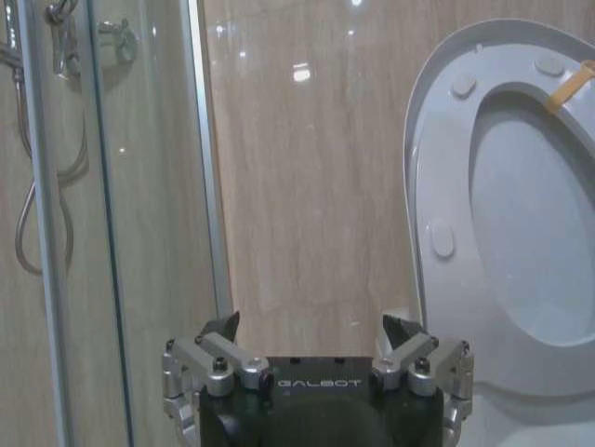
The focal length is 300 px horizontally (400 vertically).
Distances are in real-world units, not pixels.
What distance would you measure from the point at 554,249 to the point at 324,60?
0.59 metres

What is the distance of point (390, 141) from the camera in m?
0.78

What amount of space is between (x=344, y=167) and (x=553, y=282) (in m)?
0.47

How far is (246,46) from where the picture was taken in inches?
32.30

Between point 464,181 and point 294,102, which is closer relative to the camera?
point 464,181

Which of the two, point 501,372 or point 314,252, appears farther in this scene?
point 314,252

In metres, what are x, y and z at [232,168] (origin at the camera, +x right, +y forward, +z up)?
(-0.186, 0.830, 0.123)

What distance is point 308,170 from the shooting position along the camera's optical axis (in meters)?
0.81

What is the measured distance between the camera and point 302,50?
0.80 m

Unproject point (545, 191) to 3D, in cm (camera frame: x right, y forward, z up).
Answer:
(39.5, 48.4, 4.4)

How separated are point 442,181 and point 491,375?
214 millimetres

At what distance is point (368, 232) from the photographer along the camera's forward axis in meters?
0.79

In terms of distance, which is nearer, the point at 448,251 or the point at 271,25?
the point at 448,251

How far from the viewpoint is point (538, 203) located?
484 mm

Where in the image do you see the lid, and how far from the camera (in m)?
(437,187), 0.459 m

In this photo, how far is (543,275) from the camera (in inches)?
18.27

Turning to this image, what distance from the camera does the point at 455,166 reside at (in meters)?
0.46

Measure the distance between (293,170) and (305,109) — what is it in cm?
12.7
